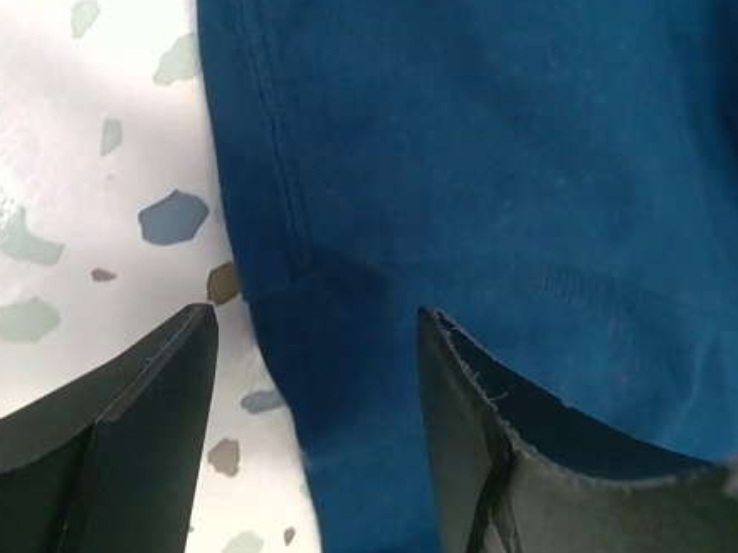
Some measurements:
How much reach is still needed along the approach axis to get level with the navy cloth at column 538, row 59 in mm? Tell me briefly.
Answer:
About 55 mm, forward only.
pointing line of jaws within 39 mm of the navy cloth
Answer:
no
